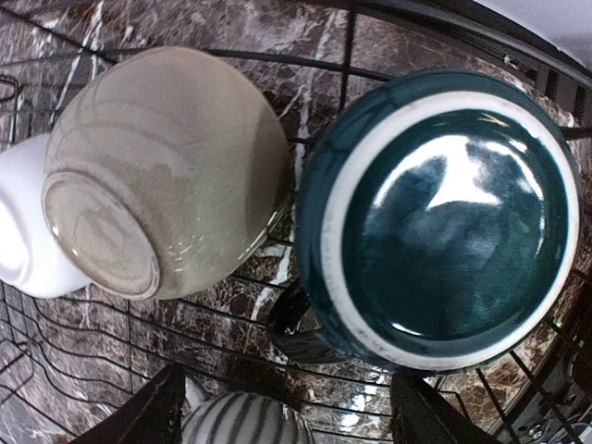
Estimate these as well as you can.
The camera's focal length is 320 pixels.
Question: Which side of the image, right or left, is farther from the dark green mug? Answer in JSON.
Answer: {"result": "left"}

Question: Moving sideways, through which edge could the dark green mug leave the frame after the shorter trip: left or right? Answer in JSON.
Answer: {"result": "right"}

